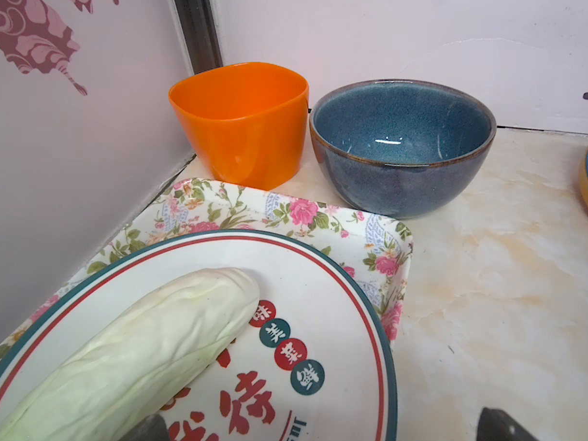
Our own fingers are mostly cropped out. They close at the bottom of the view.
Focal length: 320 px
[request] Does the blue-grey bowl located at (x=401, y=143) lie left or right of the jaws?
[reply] right
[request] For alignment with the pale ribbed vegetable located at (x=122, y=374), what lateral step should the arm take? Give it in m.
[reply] 0.079 to the left
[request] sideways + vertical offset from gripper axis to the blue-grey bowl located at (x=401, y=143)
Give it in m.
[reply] 0.076 to the right; 0.035 up
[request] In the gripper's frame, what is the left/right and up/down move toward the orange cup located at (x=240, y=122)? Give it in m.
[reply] 0.057 to the left; 0.059 up
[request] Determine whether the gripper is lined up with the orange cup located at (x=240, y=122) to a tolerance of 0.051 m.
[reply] nope
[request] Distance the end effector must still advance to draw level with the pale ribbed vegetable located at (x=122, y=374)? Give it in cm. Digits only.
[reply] 3.3
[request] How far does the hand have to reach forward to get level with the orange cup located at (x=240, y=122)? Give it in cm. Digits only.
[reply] 19.0
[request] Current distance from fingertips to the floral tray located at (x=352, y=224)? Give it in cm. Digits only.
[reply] 17.3
